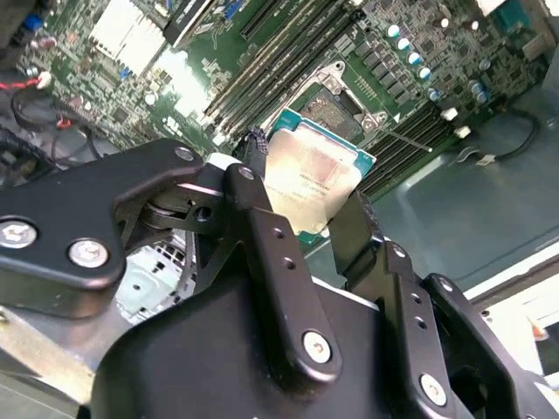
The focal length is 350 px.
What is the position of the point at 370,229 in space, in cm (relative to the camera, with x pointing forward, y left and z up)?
(13.4, -3.6, -0.9)

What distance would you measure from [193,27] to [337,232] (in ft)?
0.48

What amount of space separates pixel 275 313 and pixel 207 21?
201 mm

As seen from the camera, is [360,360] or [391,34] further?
[391,34]

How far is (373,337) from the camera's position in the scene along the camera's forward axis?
0.278 feet

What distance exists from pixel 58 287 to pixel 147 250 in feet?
0.78

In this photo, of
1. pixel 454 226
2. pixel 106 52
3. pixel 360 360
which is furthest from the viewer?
pixel 106 52

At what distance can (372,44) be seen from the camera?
0.26 metres

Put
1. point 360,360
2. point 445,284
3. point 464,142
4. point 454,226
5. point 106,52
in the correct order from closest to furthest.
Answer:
point 360,360, point 445,284, point 454,226, point 106,52, point 464,142

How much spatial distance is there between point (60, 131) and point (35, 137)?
21 millimetres

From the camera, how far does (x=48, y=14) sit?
0.26 m

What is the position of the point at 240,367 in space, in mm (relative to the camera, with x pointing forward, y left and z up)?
(61, 7, -28)

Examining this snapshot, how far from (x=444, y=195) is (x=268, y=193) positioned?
0.18m

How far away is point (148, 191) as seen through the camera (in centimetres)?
8.9

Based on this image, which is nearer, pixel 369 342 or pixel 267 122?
pixel 369 342

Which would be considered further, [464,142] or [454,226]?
[464,142]

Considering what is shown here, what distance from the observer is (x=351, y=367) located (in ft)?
0.24

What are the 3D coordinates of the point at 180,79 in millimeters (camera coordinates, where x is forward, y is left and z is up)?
(284, 81, 105)

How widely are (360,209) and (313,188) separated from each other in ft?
0.07

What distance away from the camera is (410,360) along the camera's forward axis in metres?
0.07

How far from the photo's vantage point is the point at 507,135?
26.0cm

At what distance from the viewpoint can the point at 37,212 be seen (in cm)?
6.5

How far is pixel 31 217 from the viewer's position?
0.06 metres
